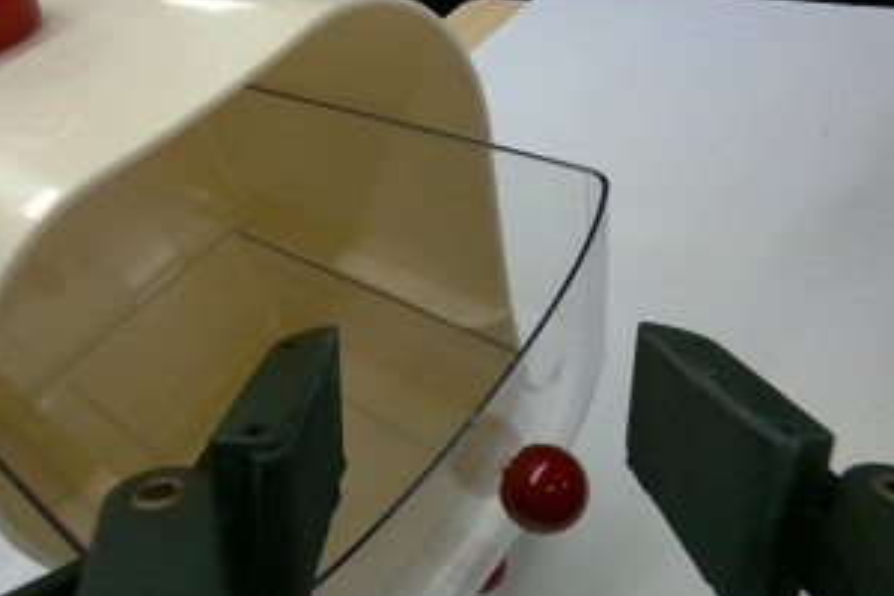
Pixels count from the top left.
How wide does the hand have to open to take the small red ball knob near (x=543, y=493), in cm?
~1.3 cm.

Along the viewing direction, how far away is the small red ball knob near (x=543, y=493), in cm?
~9.7 cm.

